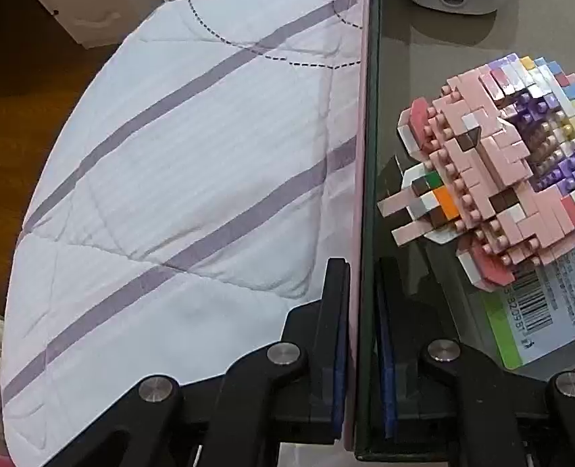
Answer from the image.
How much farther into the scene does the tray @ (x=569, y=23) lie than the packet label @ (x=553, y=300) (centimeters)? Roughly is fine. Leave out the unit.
4
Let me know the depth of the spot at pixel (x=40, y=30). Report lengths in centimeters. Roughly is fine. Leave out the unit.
119
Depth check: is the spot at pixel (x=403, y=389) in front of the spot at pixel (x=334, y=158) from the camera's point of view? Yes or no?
yes
